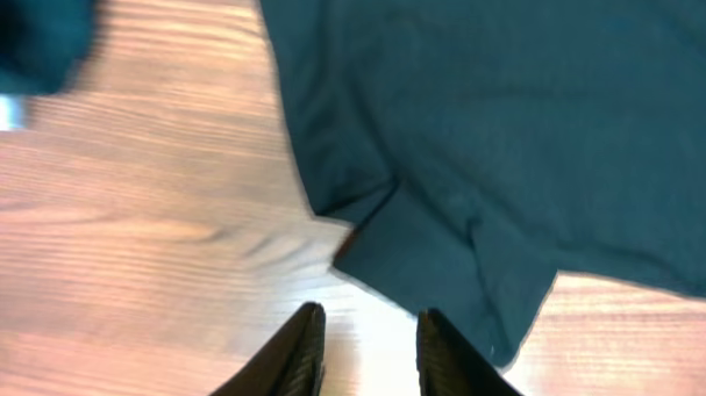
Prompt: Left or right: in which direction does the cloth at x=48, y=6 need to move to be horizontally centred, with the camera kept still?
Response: right

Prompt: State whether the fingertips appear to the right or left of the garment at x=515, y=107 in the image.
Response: left

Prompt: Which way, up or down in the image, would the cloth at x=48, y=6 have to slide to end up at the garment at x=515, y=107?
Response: down

